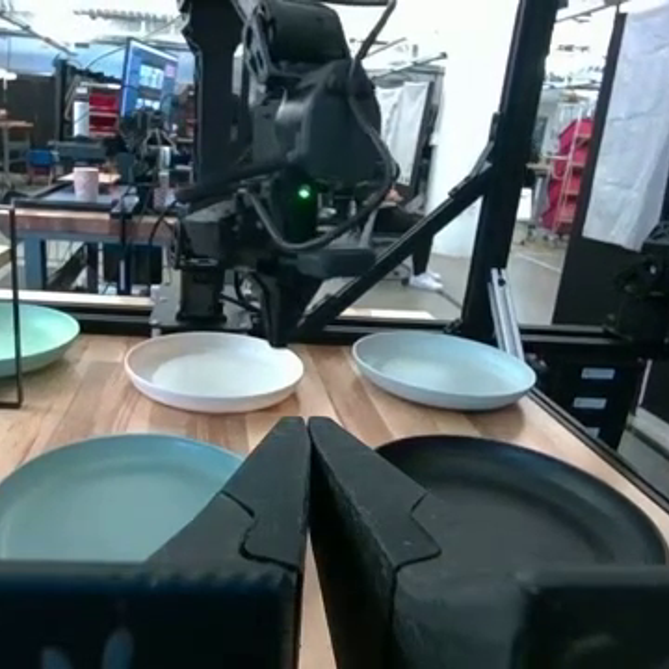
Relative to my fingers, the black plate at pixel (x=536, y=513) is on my right.
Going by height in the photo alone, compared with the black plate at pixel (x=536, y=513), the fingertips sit higher.
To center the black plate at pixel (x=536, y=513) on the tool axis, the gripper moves 19.2 centimetres to the right and 21.2 centimetres down.
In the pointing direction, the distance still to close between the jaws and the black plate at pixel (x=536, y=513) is 27.1 centimetres.
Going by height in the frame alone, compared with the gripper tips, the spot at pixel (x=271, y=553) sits lower.
